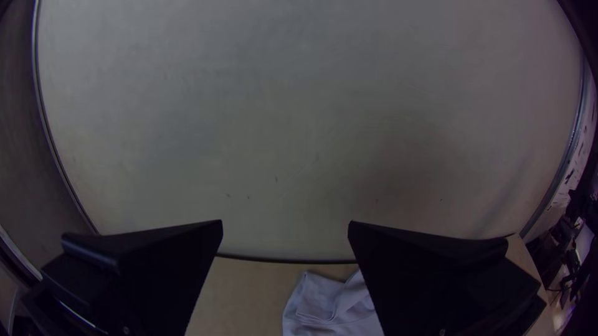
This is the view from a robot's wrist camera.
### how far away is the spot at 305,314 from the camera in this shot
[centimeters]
Roughly 28.9 centimeters.

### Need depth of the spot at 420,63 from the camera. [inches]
7.8 inches, roughly.

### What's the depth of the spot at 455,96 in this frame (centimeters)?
It's about 21.5 centimeters away.

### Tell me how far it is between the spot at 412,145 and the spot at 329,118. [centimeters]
About 12.7 centimeters, straight-line.

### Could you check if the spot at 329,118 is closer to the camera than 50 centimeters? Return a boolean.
true

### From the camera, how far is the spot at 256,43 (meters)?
Somewhere near 0.193 meters.

